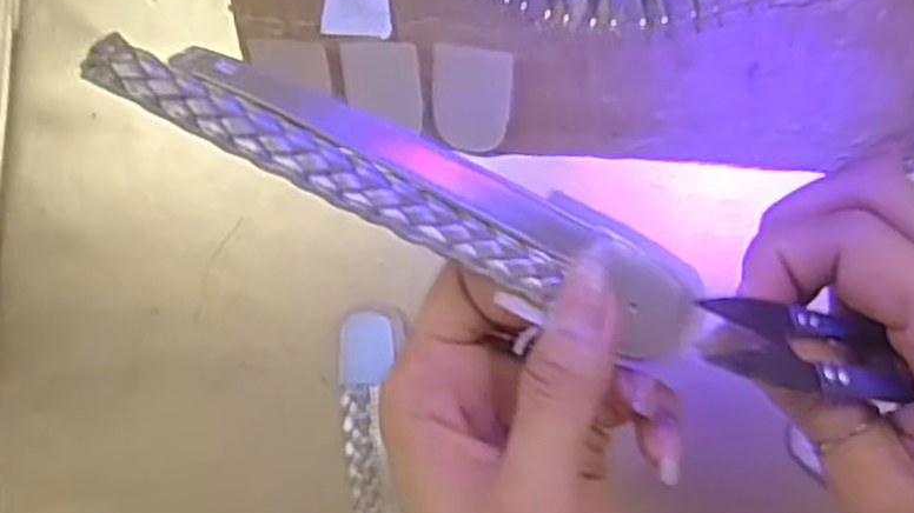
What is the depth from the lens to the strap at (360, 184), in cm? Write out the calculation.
Edge pixels: (109, 36), (692, 337)
True size across the view ~ 16.2 cm
Size in the image = sqrt((692 - 109)**2 + (337 - 36)**2) = 656 px
Focal length ~ 910 px
Distance = focal length * true size / size in the image = 910 * 16.2 / 656 = 22.5 cm
